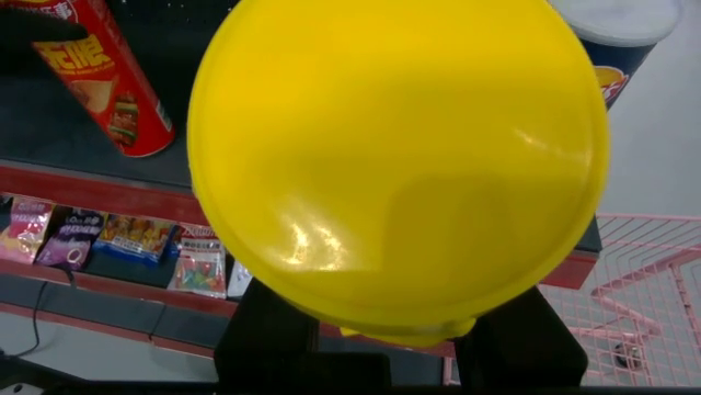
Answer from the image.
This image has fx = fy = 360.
Input: closer to camera: point column 35, row 319 or the blue can seen at column 613, row 40?
Output: The blue can seen at column 613, row 40.
Input: 62 centimetres — is the red can seen at column 110, row 76 closer than that to the camera? Reply YES or NO.
Output: YES.
Input: What depth would a depth sensor at the camera report for the shelf seen at column 89, row 143? I need it in centimetres. Round it. Spell it out.
Output: Forty-four centimetres.
Input: Which of these is closer to the viewer: point column 589, row 40 or point column 87, row 149?
Output: Point column 589, row 40.
Input: From where the camera stands, is point column 164, row 338 or point column 181, row 159 closer?
Output: Point column 181, row 159.
